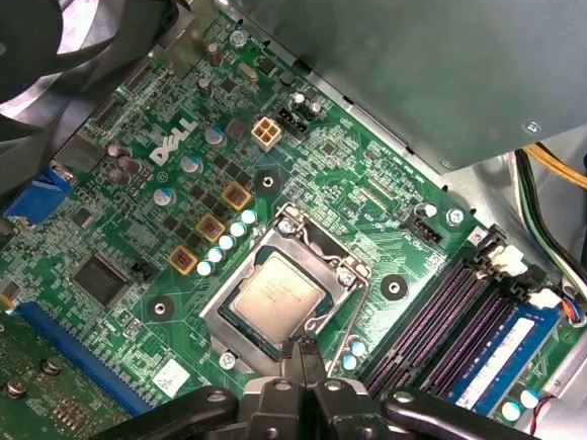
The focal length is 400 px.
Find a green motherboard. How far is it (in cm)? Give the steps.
Position in the image: (144, 220)
Opposite edges: (120, 376), (342, 110)
Size in pixels = sqrt((342 - 120)^2 + (376 - 110)^2) = 346 px
Real size ≈ 16.1 cm
Distance = focal length * real size / size in pixels = 400 * 16.1 / 346 = 18.6 cm
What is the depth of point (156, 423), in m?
0.091
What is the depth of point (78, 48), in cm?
13.2
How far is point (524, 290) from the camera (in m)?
0.171
